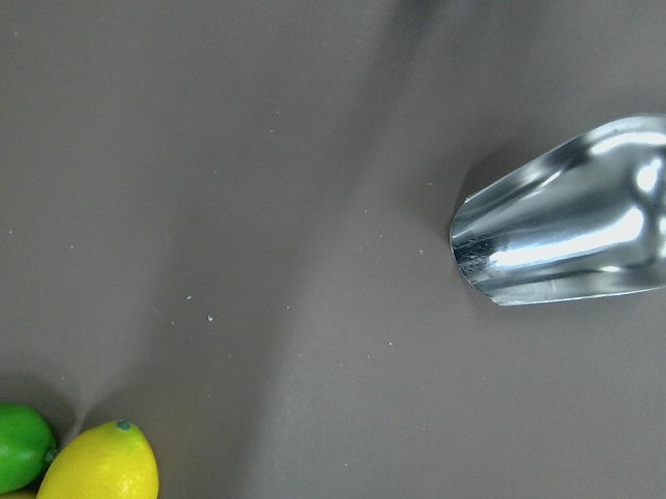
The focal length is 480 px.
the point at (454, 349) z-depth:
0.313 m
spatial distance the point at (527, 191) to the point at (454, 349):
0.110 m
camera range to the point at (113, 298):
0.315 m
depth reading for the point at (616, 90):
0.295 m
estimated depth of the point at (527, 191):
0.290 m
range to the point at (66, 62):
0.303 m
camera-to-point at (188, 192) distance:
0.308 m
